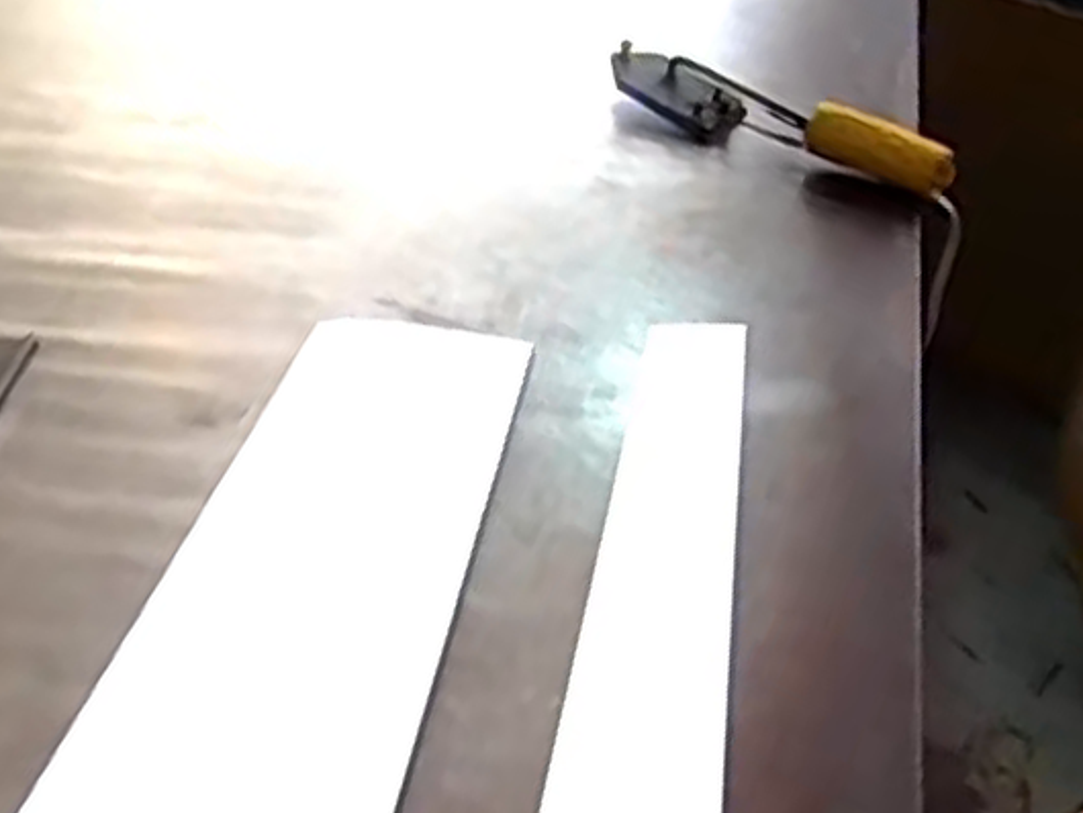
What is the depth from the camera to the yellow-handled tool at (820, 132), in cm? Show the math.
Edges: (611, 75), (954, 179)
Physical span parallel to the image plane ≈ 26.1 cm
Apparent span = √((954 - 611)² + (179 - 75)²) = 358 px
Focal length ≈ 1360 px
Depth = focal length × physical span / apparent span = 1360 × 26.1 / 358 = 99.2 cm
